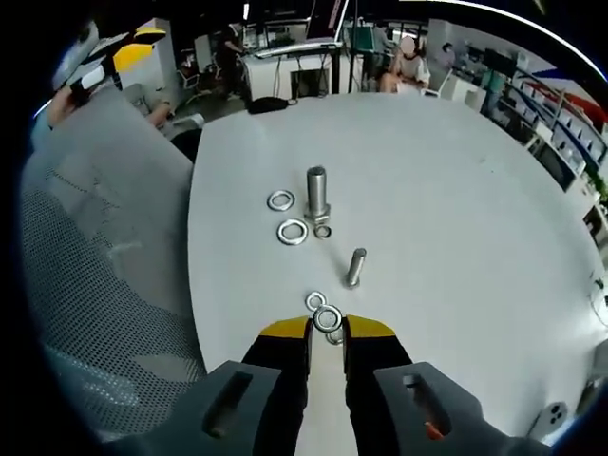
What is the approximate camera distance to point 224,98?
3.026 metres

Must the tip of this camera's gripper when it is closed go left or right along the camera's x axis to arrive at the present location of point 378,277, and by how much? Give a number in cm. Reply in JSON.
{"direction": "right", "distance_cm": 4.9}

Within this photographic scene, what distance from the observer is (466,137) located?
41.2 centimetres

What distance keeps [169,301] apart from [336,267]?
0.207m

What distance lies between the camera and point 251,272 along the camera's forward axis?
0.661ft

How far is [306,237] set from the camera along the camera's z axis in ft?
0.739

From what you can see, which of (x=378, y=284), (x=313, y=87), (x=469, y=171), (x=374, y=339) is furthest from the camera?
(x=313, y=87)

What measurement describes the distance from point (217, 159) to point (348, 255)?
1.003 feet

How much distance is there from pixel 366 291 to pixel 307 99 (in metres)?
0.560

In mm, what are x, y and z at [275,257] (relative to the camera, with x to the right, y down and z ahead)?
(-46, 32, 211)

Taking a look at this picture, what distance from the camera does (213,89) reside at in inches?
124.70

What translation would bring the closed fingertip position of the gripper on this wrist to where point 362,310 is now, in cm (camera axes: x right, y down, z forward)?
(3.0, 2.2, 4.8)

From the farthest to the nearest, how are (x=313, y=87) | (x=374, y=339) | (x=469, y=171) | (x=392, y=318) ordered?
(x=313, y=87), (x=469, y=171), (x=392, y=318), (x=374, y=339)

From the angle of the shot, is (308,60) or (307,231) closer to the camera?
(307,231)

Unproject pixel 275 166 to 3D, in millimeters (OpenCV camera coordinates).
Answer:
(-69, -98, 306)

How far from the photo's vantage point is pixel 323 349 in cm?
15.6

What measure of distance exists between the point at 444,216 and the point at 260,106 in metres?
0.494

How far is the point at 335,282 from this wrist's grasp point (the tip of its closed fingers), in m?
0.066

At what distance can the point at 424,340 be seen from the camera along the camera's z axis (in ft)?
0.500

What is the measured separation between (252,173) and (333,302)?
23.1 centimetres

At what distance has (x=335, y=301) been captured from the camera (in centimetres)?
18.2

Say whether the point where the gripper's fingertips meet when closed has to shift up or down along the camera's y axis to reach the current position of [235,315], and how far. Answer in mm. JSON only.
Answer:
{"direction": "down", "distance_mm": 32}

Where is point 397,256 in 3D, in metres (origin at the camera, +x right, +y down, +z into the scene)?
(0.087, 0.031, 0.209)

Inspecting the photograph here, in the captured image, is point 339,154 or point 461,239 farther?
point 339,154

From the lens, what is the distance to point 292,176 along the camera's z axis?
0.951 ft

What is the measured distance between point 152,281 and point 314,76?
2315 mm

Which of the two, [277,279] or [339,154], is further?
[339,154]
